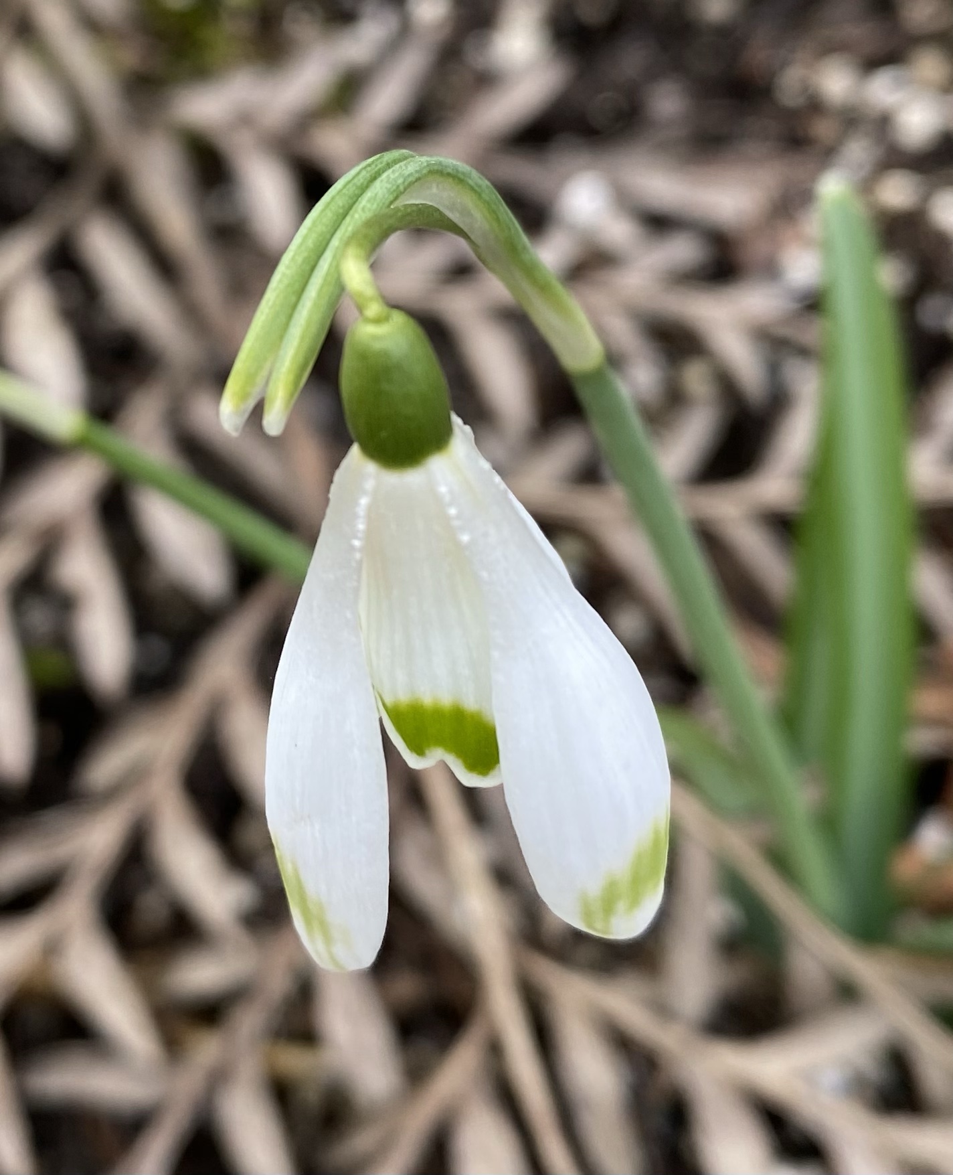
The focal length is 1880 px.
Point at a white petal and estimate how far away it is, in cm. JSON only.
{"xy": [332, 746], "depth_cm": 8.5}
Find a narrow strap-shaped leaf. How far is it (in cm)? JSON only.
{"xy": [856, 568], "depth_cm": 13.8}
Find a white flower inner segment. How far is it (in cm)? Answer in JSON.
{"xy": [425, 631], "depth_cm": 8.6}
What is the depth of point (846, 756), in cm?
14.4
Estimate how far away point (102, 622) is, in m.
0.168
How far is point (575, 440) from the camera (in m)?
0.189
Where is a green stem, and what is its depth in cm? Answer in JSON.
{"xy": [707, 627], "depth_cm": 11.6}
